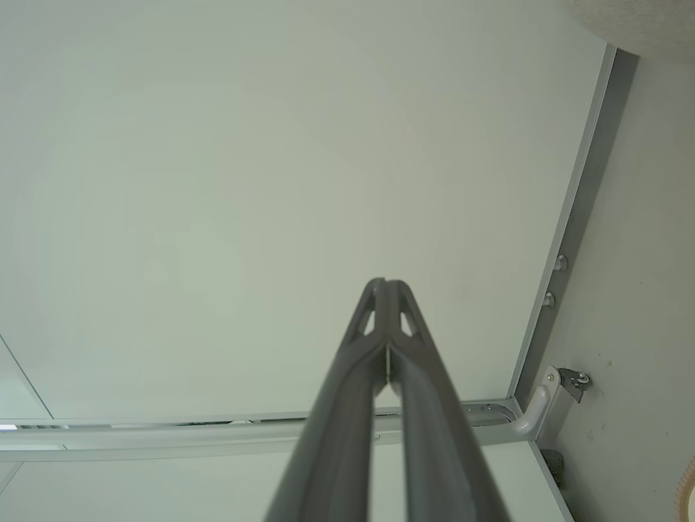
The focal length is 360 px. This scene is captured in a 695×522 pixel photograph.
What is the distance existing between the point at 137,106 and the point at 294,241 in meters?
0.327

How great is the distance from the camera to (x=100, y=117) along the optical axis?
0.573m

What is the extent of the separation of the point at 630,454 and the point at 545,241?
0.417 metres

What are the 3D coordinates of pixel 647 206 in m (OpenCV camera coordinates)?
(0.503, -0.091, 0.549)

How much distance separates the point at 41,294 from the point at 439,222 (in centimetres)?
78.8

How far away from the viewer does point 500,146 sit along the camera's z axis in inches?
23.97

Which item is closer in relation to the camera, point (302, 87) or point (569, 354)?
point (302, 87)

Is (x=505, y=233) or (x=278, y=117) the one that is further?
(x=505, y=233)

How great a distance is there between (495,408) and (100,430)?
984 millimetres

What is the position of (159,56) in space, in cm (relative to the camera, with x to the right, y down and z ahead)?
(-27.9, -30.3, 53.7)

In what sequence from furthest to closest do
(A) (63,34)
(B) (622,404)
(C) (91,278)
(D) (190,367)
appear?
(D) (190,367) → (C) (91,278) → (B) (622,404) → (A) (63,34)

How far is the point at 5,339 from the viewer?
2.517 ft

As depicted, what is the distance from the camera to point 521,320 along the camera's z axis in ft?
2.623

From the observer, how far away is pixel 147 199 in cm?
63.7

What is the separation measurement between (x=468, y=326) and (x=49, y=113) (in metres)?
0.868

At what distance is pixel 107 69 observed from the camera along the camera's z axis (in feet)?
1.778

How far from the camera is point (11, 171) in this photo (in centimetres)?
60.4

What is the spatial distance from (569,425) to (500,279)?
1.247 feet

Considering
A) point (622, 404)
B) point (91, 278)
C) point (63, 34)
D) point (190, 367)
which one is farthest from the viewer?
point (190, 367)

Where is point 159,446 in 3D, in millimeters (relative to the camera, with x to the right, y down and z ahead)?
(-433, 429, 839)

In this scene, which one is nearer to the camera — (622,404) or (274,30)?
(274,30)

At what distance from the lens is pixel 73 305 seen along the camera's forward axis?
732 mm

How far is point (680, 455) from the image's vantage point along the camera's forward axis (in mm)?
484
